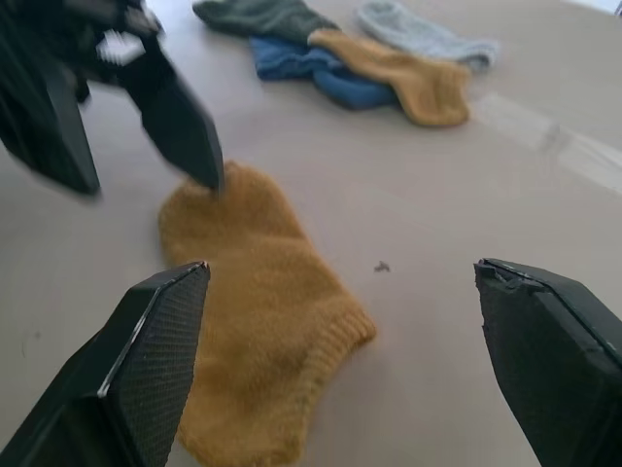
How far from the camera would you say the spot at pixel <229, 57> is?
I'd say 379 millimetres.
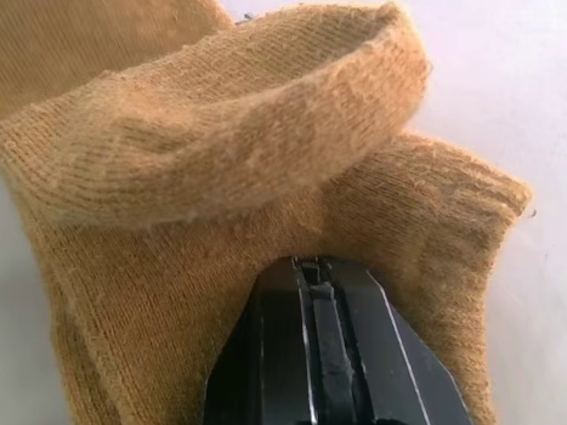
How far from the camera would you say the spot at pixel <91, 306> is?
I'd say 78 millimetres.
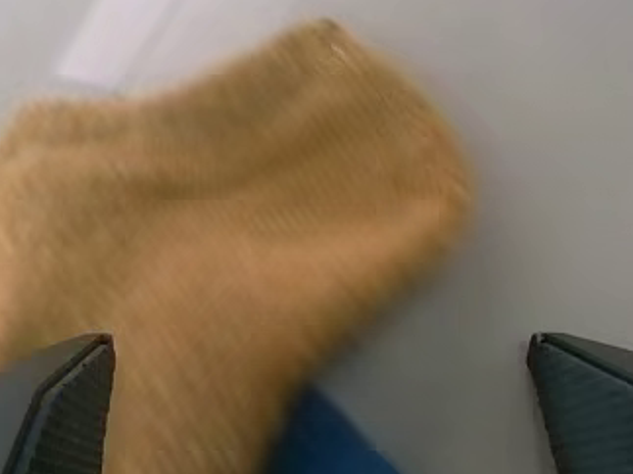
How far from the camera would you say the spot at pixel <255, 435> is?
I'd say 98 millimetres.
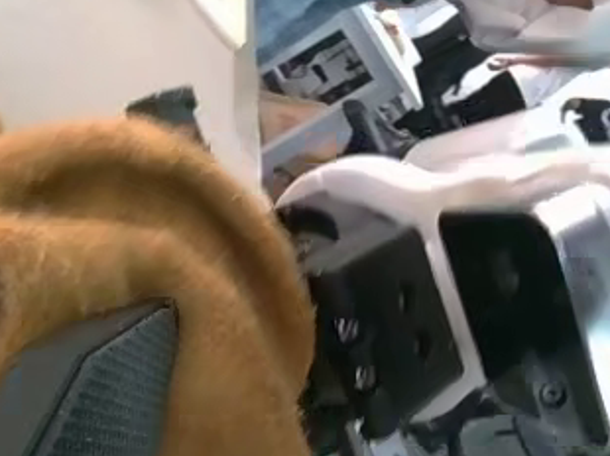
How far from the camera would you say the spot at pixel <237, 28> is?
I'd say 430 millimetres.
